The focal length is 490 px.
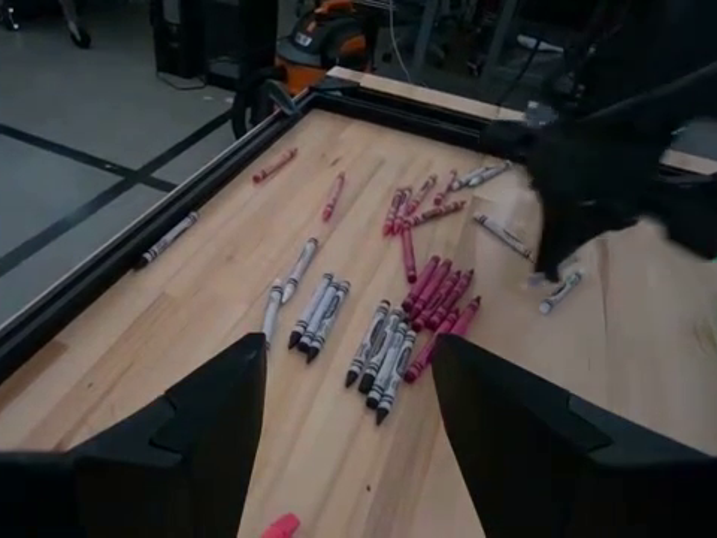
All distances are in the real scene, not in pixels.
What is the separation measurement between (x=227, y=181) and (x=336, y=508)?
359 millimetres

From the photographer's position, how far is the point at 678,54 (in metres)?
0.255

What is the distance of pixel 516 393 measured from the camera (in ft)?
0.256

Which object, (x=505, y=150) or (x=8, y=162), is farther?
(x=8, y=162)

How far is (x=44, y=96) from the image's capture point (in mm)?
2419

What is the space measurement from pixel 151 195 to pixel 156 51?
1435 millimetres

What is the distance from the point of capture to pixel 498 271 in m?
0.470

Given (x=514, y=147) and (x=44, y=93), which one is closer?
(x=514, y=147)

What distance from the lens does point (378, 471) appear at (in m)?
0.297

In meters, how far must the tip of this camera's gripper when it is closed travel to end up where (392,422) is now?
0.232

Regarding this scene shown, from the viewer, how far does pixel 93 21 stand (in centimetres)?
341.0

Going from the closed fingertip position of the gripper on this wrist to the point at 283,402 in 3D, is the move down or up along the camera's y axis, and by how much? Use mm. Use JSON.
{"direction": "down", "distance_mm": 70}

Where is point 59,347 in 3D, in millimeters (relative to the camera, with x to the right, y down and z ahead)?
(-211, 55, 322)

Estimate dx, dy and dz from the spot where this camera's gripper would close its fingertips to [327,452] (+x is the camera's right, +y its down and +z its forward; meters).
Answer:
(-0.020, 0.094, 0.191)

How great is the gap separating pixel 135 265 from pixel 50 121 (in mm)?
2383

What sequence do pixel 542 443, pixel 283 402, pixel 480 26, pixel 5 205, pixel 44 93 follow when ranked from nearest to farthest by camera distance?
1. pixel 542 443
2. pixel 283 402
3. pixel 5 205
4. pixel 44 93
5. pixel 480 26

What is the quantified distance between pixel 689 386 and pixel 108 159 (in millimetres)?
2231

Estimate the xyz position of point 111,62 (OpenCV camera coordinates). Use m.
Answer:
(-1.544, -1.296, 2.893)

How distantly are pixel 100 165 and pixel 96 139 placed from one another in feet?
0.818

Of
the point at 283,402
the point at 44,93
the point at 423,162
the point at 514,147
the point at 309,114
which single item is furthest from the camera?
the point at 44,93

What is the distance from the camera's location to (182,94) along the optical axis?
2675 mm

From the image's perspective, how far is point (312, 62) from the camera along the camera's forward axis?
6.679 ft

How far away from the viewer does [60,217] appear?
170.7 centimetres

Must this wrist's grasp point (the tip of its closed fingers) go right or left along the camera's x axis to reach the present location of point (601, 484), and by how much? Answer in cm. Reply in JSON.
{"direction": "right", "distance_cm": 2.8}

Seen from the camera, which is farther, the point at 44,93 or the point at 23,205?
the point at 44,93

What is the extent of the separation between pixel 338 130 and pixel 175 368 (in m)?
0.424

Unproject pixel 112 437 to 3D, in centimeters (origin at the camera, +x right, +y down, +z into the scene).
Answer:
(-3.1, 2.1, 5.8)
